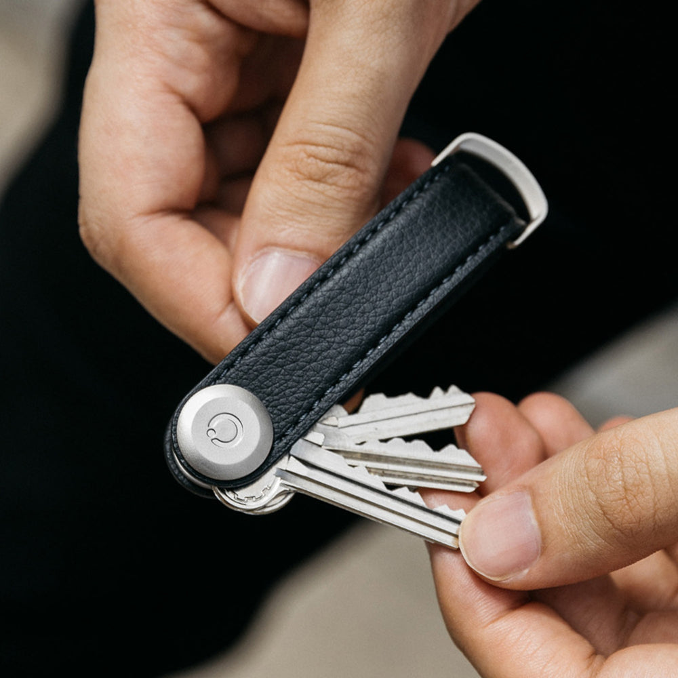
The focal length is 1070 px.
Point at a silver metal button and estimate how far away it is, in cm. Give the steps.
Location: (224, 432)
Opposite edges: (188, 399), (260, 464)
Apparent size = √((260 − 188)² + (464 − 399)²) = 97 px
True size ≈ 1.8 cm
Depth = focal length × true size / apparent size = 1070 × 1.8 / 97 = 19.9 cm
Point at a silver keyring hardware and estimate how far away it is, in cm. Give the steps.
Location: (510, 172)
Opposite edges: (464, 134), (545, 217)
Apparent size = √((545 − 464)² + (217 − 134)²) = 116 px
True size ≈ 2.4 cm
Depth = focal length × true size / apparent size = 1070 × 2.4 / 116 = 22.1 cm
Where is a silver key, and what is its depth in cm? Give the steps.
Location: (344, 494)
Opposite edges: (214, 490), (462, 519)
Apparent size = √((462 − 214)² + (519 − 490)²) = 250 px
True size ≈ 4.7 cm
Depth = focal length × true size / apparent size = 1070 × 4.7 / 250 = 20.1 cm
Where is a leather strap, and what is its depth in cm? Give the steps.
Location: (363, 306)
Opposite edges: (179, 476), (491, 189)
Apparent size = √((491 − 179)² + (476 − 189)²) = 424 px
True size ≈ 8.3 cm
Depth = focal length × true size / apparent size = 1070 × 8.3 / 424 = 20.9 cm
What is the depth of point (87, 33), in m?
0.26
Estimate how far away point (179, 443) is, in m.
0.20
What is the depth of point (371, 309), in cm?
21.0
